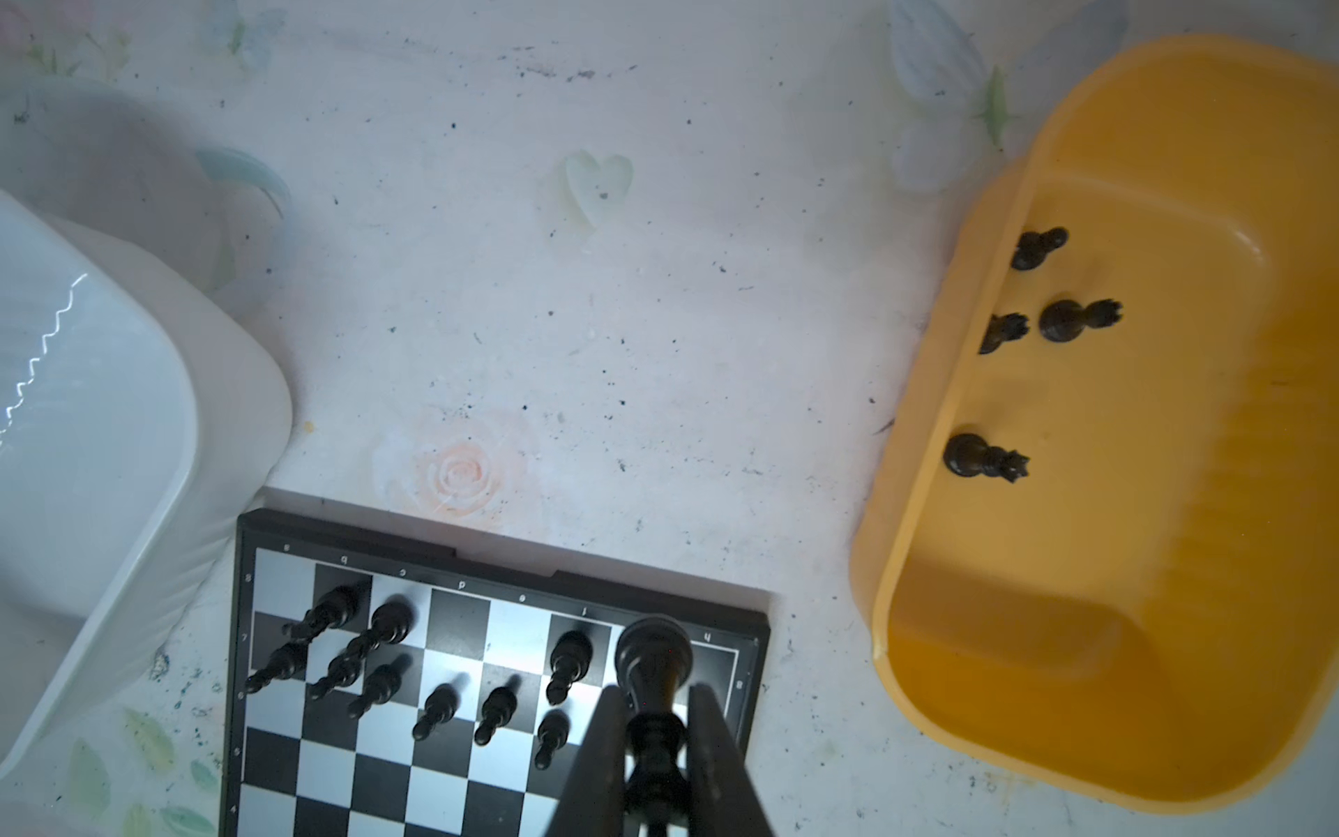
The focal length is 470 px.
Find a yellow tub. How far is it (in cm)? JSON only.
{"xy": [1099, 612], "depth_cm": 23.3}
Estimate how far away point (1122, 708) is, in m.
0.213
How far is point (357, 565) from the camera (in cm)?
24.3
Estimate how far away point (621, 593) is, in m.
0.240
